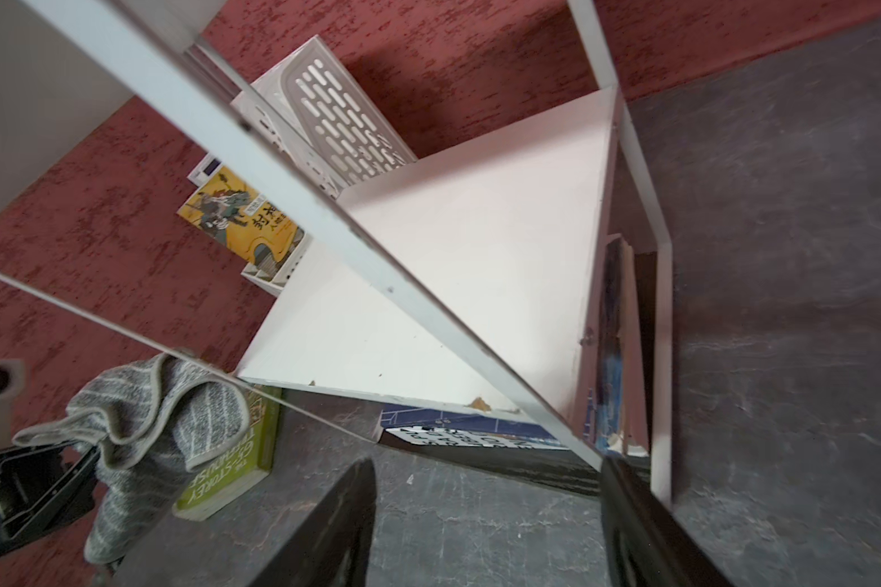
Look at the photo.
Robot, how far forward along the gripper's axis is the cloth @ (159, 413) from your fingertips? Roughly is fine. 6 in.
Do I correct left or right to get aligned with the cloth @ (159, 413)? Left.
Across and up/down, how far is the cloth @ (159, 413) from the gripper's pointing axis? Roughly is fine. 10 in to the left, then 6 in down.
